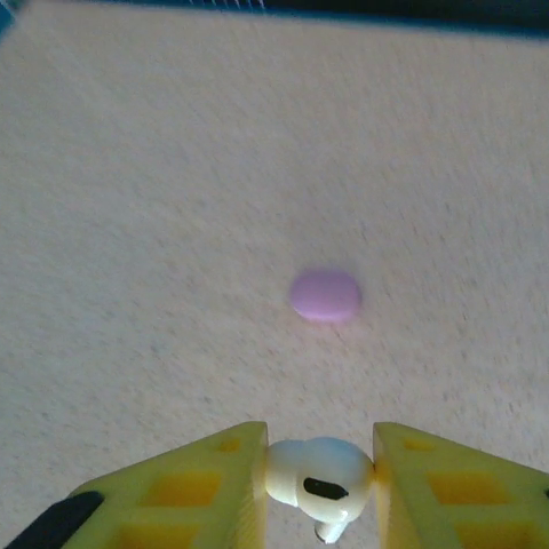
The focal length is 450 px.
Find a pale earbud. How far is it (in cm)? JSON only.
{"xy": [318, 475], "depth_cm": 8.4}
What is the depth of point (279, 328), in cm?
39.1
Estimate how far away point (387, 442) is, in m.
0.079
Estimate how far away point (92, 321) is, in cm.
42.9
